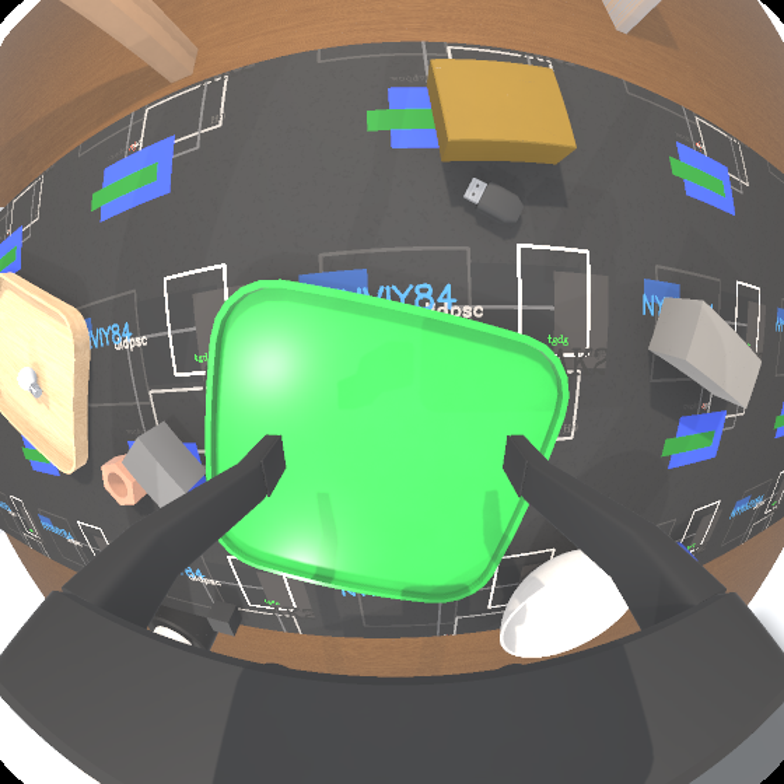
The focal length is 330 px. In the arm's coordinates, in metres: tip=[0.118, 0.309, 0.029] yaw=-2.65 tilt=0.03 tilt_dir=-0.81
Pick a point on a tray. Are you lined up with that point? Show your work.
Tray: at (375, 436)
Where the gripper would land: (395, 412)
Error right in the picture ~ -0.012 m
Error up in the picture ~ -0.016 m
Picture right, in the arm's axes = (cos(yaw), sin(yaw)) = (cos(-2.65), sin(-2.65)) = (-0.882, -0.472)
Picture up, in the arm's axes = (-sin(yaw), cos(yaw)) = (0.472, -0.882)
Move = error right * picture right + error up * picture up = -0.012 * (-0.882, -0.472) + (-0.016) * (0.472, -0.882) = (0.003, 0.020) m
Target = tip + move = (0.118, 0.309) + (0.003, 0.020) = (0.121, 0.329) m
Length of the move = sqrt(0.003**2 + 0.020**2) = 0.02022 m
Lined up (within 0.02 m)? 0.02022 >= 0.02, so no
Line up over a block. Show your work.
Block: at (163, 465)
Where the gripper would land: (395, 412)
Error right in the picture ~ -0.157 m
Error up in the picture ~ -0.032 m
Picture right, in the arm's axes = (cos(yaw), sin(yaw)) = (cos(-2.65), sin(-2.65)) = (-0.882, -0.472)
Picture up, in the arm's axes = (-sin(yaw), cos(yaw)) = (0.472, -0.882)
Move = error right * picture right + error up * picture up = -0.157 * (-0.882, -0.472) + (-0.032) * (0.472, -0.882) = (0.123, 0.102) m
Target = tip + move = (0.118, 0.309) + (0.123, 0.102) = (0.241, 0.411) m
Length of the move = sqrt(0.123**2 + 0.102**2) = 0.160 m
Lined up already (within 0.02 m)? 0.160 >= 0.02, so no
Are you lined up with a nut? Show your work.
Nut: at (118, 485)
Where the gripper would land: (395, 412)
Error right in the picture ~ -0.243 m
Error up in the picture ~ -0.071 m
Picture right, in the arm's axes = (cos(yaw), sin(yaw)) = (cos(-2.65), sin(-2.65)) = (-0.882, -0.472)
Picture up, in the arm's axes = (-sin(yaw), cos(yaw)) = (0.472, -0.882)
Move = error right * picture right + error up * picture up = -0.243 * (-0.882, -0.472) + (-0.071) * (0.472, -0.882) = (0.181, 0.177) m
Target = tip + move = (0.118, 0.309) + (0.181, 0.177) = (0.299, 0.486) m
Length of the move = sqrt(0.181**2 + 0.177**2) = 0.253 m
Lined up (within 0.02 m)? 0.253 >= 0.02, so no
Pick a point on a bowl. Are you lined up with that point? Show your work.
Bowl: at (560, 606)
Where the gripper would land: (395, 412)
Error right in the picture ~ 0.163 m
Error up in the picture ~ -0.203 m
Picture right, in the arm's axes = (cos(yaw), sin(yaw)) = (cos(-2.65), sin(-2.65)) = (-0.882, -0.472)
Picture up, in the arm's axes = (-sin(yaw), cos(yaw)) = (0.472, -0.882)
Move = error right * picture right + error up * picture up = 0.163 * (-0.882, -0.472) + (-0.203) * (0.472, -0.882) = (-0.240, 0.102) m
Target = tip + move = (0.118, 0.309) + (-0.240, 0.102) = (-0.122, 0.411) m
Length of the move = sqrt((-0.240)**2 + 0.102**2) = 0.261 m
Lined up (within 0.02 m)? 0.261 >= 0.02, so no
